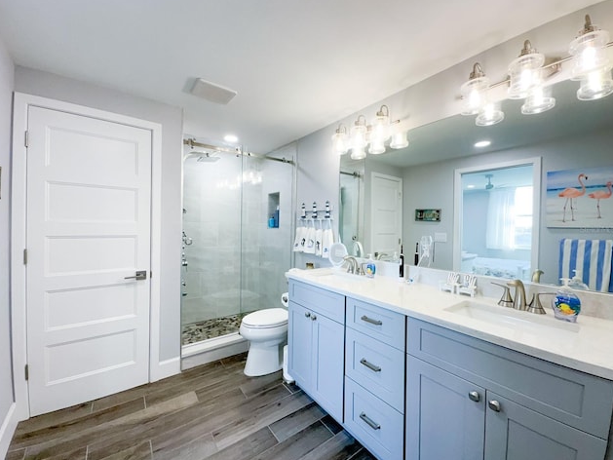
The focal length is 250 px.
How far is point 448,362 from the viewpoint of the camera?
3.61 feet

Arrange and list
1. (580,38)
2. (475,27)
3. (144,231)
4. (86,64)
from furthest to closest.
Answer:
(144,231) → (86,64) → (475,27) → (580,38)

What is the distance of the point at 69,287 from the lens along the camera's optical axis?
1.83 metres

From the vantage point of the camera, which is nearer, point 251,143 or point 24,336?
point 24,336

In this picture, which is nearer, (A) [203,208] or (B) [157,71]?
(B) [157,71]

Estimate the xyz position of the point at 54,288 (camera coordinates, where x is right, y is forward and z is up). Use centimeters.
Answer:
(-178, 178, -41)

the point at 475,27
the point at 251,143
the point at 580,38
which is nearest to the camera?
the point at 580,38

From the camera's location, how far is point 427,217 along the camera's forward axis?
1.83 metres

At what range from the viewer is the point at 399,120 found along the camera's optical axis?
193 centimetres

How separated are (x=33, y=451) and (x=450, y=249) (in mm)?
2807

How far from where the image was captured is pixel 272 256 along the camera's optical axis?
11.5 feet

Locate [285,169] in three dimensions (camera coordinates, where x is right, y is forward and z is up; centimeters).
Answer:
(-28, 325, 79)

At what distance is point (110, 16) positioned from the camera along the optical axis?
126cm

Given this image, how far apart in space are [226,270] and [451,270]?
2807 mm

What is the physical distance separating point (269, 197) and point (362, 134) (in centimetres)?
181

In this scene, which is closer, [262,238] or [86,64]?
[86,64]

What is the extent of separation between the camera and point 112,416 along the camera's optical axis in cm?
176

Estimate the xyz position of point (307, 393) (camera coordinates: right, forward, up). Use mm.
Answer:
(7, 1905, -1223)

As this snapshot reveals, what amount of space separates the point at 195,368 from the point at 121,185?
1733 mm

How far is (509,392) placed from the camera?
36.7 inches

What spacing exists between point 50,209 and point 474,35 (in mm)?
2860

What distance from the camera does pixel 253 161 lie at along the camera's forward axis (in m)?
3.51

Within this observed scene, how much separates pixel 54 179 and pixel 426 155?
2.64 meters
